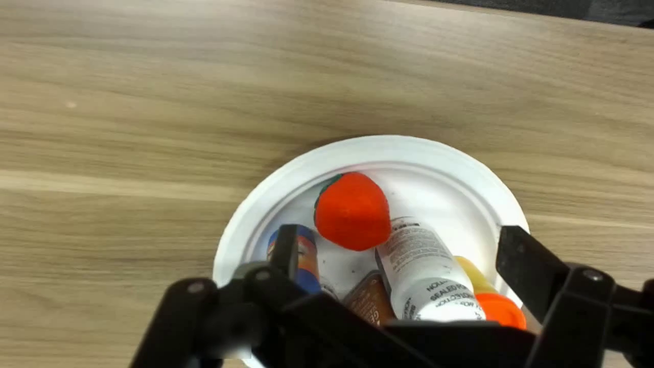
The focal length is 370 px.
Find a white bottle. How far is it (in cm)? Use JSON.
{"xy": [432, 297], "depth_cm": 19.0}
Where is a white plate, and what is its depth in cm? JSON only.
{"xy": [443, 189], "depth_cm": 24.4}
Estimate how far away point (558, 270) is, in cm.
12.4
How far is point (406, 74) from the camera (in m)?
0.22
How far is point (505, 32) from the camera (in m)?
0.22
